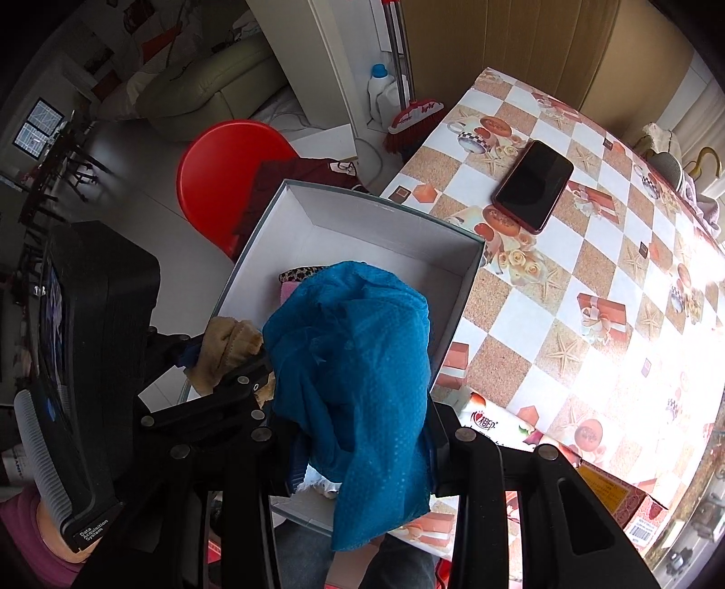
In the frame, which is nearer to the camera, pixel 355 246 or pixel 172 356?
pixel 172 356

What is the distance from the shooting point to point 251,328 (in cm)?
18.0

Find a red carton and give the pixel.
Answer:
(635,512)

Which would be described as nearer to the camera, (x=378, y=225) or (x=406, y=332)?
(x=406, y=332)

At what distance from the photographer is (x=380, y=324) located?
0.088 meters

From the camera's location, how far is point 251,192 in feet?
2.077

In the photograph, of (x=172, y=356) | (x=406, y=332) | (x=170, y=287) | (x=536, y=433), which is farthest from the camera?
(x=170, y=287)

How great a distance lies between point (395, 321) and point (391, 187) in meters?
0.300

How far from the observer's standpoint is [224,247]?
0.651m

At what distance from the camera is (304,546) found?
0.996 ft

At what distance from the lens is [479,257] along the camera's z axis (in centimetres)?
21.2

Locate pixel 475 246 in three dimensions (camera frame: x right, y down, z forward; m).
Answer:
(0.095, -0.055, 0.225)

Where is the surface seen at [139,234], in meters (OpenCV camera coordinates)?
(-1.308, -0.433, 1.186)

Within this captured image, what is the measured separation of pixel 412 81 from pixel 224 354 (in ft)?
2.910

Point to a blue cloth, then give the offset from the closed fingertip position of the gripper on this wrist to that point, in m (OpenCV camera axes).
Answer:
(358, 362), offset (-0.003, -0.021, -0.047)

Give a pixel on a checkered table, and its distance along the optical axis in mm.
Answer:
(589,253), 280 mm

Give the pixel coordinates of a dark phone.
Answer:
(535, 183)

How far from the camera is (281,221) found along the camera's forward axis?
0.922 ft

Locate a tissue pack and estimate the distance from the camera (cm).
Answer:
[499, 426], 21.2 cm

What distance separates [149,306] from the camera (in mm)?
54

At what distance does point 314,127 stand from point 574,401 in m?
1.349

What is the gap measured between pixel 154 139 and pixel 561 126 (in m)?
2.475
